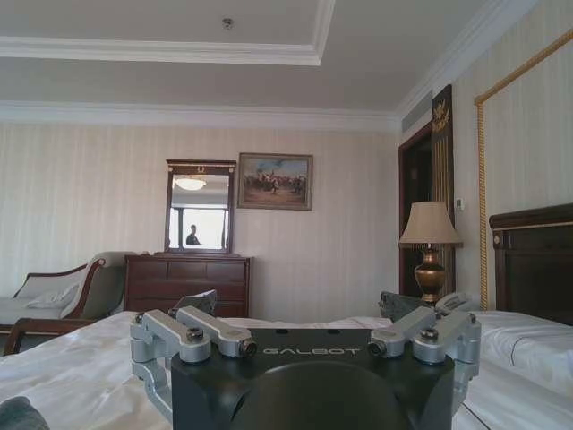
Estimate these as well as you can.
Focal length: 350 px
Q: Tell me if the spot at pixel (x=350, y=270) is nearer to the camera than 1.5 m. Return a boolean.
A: false
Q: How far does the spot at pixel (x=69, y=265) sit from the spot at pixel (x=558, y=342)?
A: 4.07 m
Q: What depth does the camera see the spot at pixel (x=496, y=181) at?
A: 2.09 m
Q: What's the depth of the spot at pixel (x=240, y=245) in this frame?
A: 3.76 m
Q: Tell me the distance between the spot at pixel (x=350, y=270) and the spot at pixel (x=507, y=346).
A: 2.45 m
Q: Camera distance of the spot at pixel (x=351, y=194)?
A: 3.82 m
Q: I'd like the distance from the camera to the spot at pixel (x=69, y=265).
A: 3.69 m
